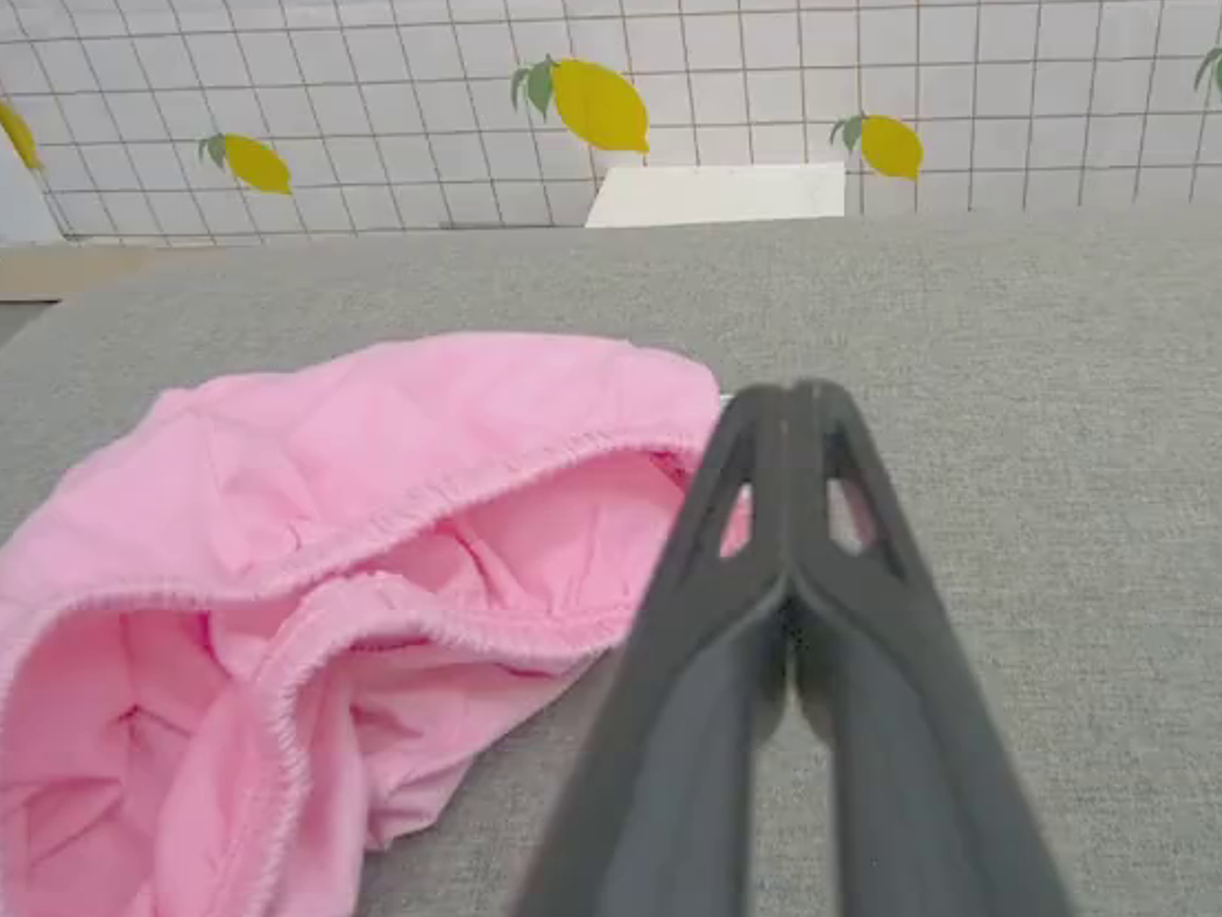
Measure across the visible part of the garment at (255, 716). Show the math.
True size ≈ 10.2 cm
Endpoints: (26, 520), (395, 836)
Size in the image = sqrt((395 - 26)^2 + (836 - 520)^2) = 486 px
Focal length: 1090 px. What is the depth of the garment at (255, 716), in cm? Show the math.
Depth = focal length * true size / size in the image = 1090 * 10.2 / 486 = 22.9 cm
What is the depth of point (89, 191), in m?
1.050
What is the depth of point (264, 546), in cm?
22.7
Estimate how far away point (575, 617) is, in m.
0.253
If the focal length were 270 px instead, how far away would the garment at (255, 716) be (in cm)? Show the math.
Depth = focal length * true size / size in the image = 270 * 10.2 / 486 = 5.7 cm
